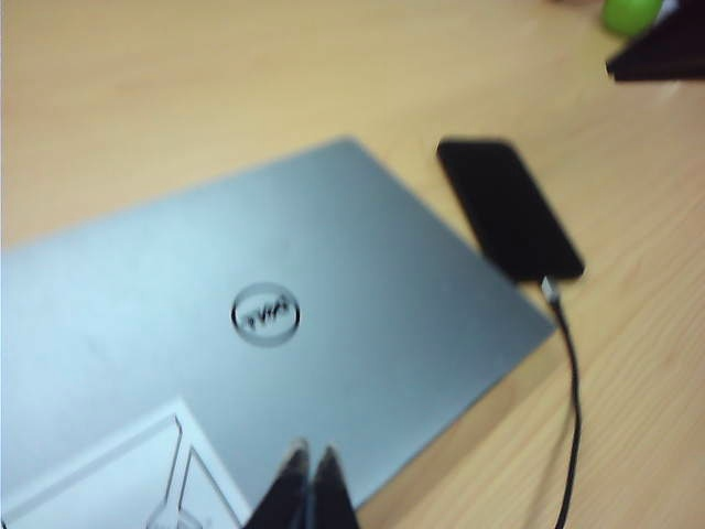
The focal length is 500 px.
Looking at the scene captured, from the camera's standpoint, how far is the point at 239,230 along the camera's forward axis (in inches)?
13.14

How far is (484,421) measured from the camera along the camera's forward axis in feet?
0.998

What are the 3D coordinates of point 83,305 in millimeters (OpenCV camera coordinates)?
(-153, 22, 275)

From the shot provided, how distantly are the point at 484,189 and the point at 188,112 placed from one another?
0.868 ft

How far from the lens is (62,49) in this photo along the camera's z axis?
0.456 meters

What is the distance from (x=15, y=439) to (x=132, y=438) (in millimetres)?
50

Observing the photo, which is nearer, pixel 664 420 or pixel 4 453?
pixel 4 453

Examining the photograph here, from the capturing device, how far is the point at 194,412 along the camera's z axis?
0.826 ft

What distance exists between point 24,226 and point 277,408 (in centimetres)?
21.0

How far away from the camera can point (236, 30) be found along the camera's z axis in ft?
1.777

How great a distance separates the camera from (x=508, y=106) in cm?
56.0

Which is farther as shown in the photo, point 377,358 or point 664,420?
point 664,420

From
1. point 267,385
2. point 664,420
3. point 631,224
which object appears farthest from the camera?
point 631,224

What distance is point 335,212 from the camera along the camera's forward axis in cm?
36.5

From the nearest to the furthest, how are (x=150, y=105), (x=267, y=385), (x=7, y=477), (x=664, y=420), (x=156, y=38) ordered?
(x=7, y=477), (x=267, y=385), (x=664, y=420), (x=150, y=105), (x=156, y=38)

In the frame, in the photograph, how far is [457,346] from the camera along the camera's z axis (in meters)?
0.313

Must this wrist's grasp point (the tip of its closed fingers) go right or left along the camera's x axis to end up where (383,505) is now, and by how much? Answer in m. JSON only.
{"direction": "right", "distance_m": 0.021}

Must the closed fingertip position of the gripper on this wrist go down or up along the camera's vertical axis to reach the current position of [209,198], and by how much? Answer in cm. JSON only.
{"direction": "up", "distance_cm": 8.4}

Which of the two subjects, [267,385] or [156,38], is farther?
[156,38]

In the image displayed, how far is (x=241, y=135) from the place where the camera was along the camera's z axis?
16.96 inches

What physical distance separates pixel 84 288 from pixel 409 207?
0.741 feet

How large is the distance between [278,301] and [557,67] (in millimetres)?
541

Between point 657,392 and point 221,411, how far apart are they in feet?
0.947

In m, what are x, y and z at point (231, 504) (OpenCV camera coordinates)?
(-0.059, 0.109, 0.229)

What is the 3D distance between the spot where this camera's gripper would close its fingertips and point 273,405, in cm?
17.5

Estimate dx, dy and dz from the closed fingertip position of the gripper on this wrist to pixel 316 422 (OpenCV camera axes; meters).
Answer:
(-0.014, 0.044, 0.167)

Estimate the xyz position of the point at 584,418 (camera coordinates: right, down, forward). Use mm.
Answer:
(142, 97, 321)
